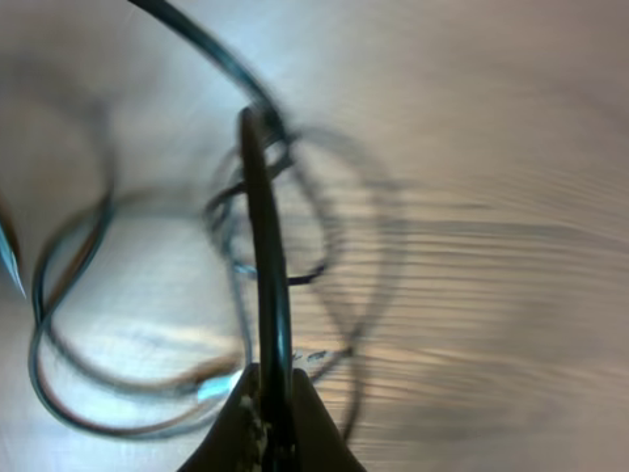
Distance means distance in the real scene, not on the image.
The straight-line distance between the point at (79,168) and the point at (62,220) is 3.0 centimetres.
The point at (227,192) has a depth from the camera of 25.0 centimetres.
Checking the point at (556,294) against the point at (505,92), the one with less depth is the point at (505,92).
